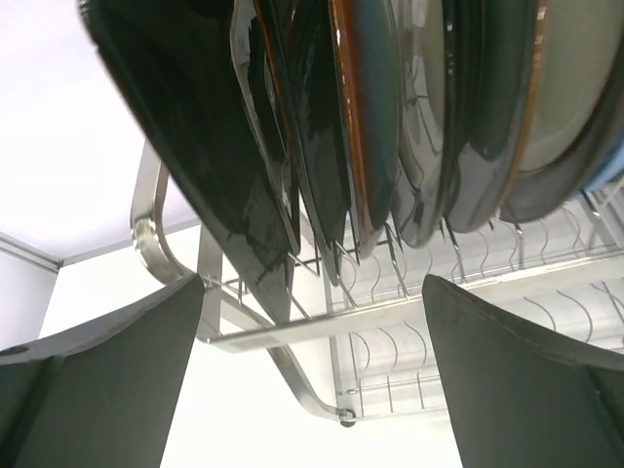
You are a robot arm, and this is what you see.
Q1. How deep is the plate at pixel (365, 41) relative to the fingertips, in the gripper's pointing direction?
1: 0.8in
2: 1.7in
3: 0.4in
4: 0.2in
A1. 2

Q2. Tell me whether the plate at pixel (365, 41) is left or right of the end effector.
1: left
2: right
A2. 2

